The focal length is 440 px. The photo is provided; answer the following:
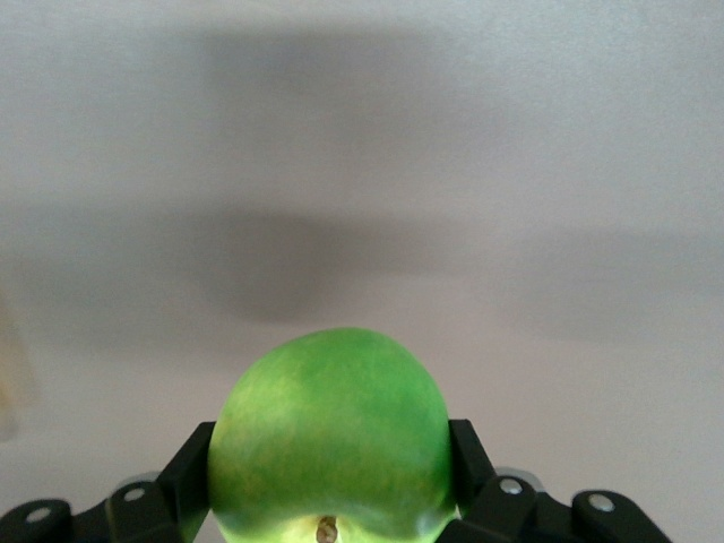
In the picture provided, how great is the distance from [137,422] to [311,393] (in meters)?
0.356

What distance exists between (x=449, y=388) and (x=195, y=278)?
0.693ft

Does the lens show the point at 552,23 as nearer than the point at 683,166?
Yes

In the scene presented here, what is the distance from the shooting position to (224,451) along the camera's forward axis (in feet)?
0.415

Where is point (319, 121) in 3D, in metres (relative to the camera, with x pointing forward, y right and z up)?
(0.256, -0.027, 0.089)

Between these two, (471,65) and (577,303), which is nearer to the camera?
(471,65)

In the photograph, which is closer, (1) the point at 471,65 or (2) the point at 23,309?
(1) the point at 471,65

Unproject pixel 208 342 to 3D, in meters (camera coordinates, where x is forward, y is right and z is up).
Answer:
(0.349, -0.125, -0.055)

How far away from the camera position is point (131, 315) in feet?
1.130

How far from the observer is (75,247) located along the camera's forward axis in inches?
12.54

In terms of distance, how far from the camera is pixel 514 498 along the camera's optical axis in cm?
10.2

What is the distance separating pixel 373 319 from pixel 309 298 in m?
0.049

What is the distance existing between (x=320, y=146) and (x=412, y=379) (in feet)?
0.549

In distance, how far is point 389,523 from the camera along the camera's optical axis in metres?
0.123

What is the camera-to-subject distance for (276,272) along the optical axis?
0.310 metres

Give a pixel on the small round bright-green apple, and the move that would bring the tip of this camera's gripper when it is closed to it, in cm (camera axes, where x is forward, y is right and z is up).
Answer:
[330, 436], offset (-4.0, 0.1, 1.4)

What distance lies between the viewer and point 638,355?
12.18 inches

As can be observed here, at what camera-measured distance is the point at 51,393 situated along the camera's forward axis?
1.316 feet
